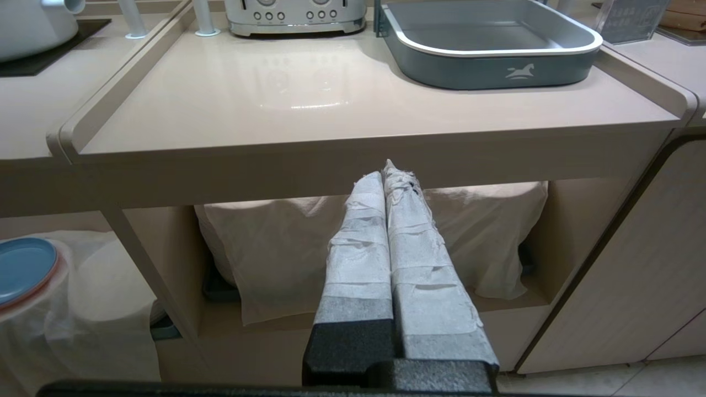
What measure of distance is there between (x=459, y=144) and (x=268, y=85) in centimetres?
33.4

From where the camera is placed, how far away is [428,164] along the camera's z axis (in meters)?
0.513

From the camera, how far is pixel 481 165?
520 mm

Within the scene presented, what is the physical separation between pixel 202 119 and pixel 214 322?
51.2 centimetres

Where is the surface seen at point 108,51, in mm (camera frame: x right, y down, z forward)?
(-509, -313, 726)

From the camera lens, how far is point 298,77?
24.53 inches

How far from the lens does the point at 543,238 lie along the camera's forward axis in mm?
838

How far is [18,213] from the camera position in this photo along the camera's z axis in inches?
19.92

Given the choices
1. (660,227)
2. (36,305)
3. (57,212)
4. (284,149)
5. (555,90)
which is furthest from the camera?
(36,305)

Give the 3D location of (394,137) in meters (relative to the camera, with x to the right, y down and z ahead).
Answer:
(0.054, -0.087, 0.473)

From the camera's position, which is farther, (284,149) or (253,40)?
(253,40)

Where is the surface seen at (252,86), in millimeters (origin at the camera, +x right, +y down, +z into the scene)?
(-171, -196, 597)

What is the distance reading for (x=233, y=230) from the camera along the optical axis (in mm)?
707

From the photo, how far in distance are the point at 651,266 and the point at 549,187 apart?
11.12 inches

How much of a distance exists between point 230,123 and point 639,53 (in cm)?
79.1

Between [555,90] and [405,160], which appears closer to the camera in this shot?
[405,160]

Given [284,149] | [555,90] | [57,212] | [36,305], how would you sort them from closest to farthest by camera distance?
[284,149]
[57,212]
[555,90]
[36,305]

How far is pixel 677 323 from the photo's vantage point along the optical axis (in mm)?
1017

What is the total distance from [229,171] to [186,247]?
358 mm

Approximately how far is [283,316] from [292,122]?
1.648 feet

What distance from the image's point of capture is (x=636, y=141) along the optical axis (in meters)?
0.538

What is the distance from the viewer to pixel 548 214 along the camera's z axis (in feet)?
2.657

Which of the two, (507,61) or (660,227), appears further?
(660,227)
